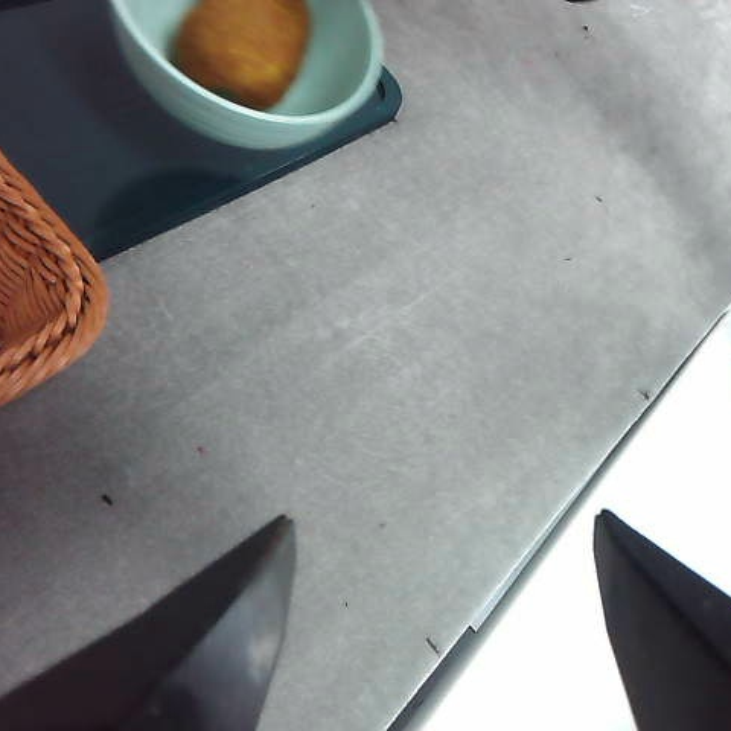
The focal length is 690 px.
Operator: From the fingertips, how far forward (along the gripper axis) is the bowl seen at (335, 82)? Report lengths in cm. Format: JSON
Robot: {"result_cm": 29.6}
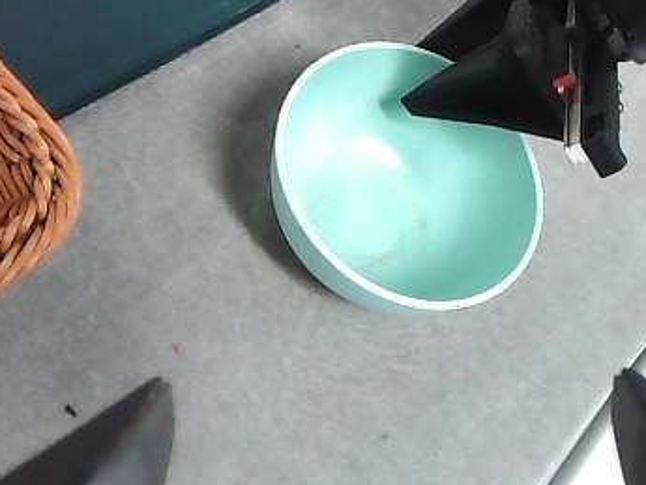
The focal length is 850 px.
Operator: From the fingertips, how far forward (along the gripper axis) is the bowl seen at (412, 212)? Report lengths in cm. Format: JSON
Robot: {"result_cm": 26.4}
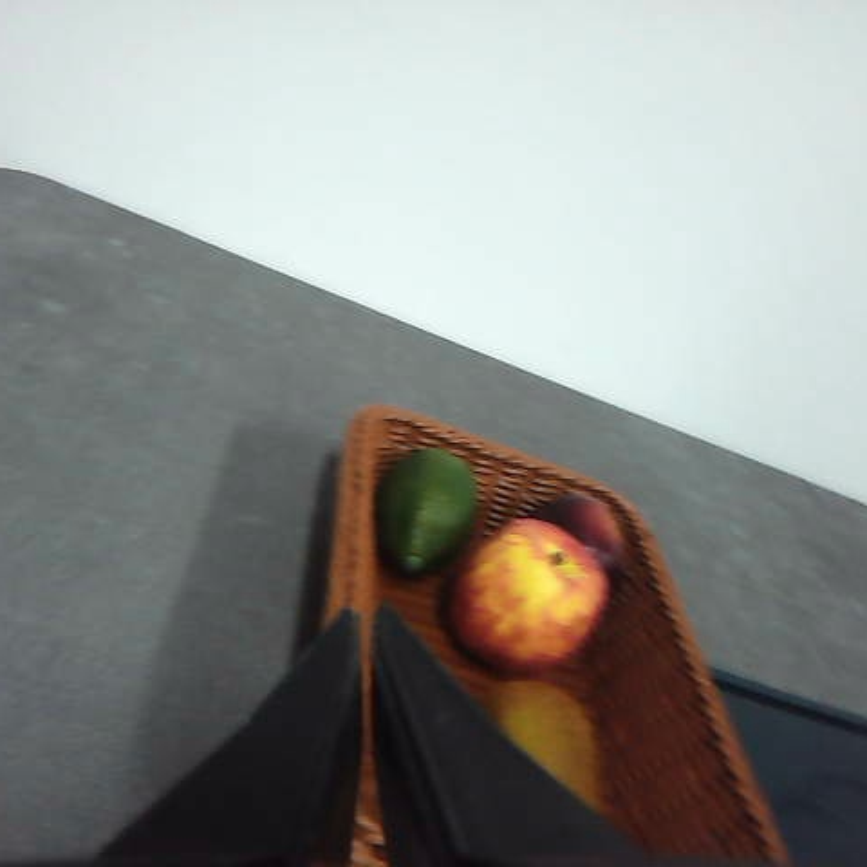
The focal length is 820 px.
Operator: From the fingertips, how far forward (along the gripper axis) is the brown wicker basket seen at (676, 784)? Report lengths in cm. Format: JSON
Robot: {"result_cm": 18.3}
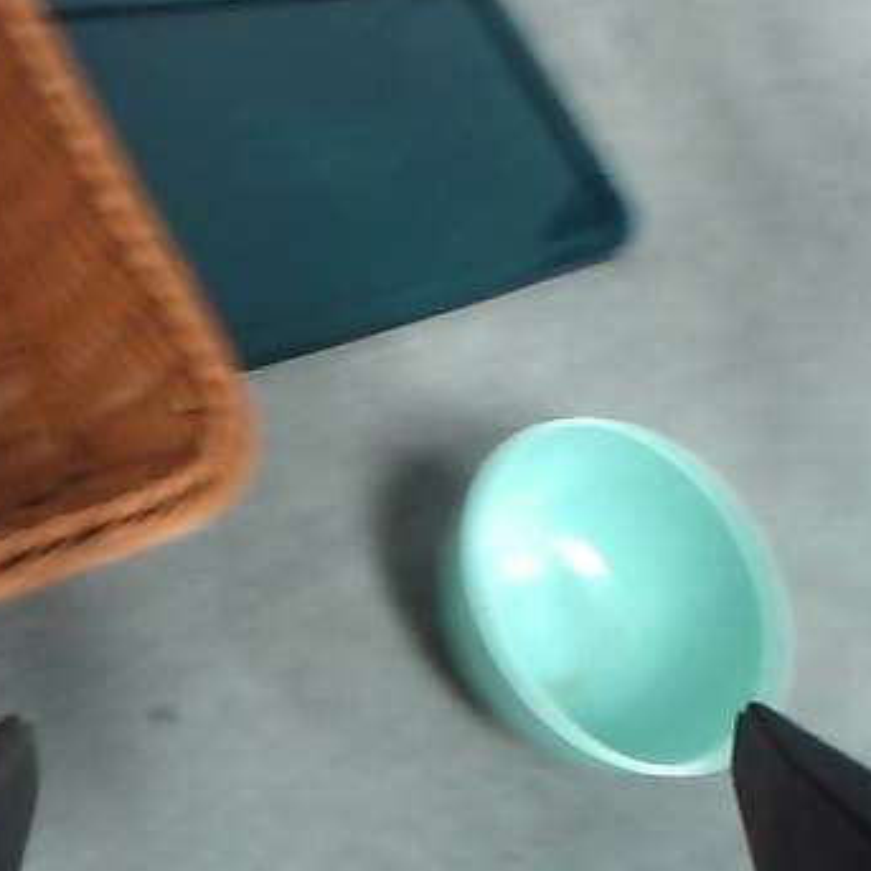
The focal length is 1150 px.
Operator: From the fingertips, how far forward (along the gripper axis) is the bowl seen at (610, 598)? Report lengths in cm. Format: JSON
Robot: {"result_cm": 28.6}
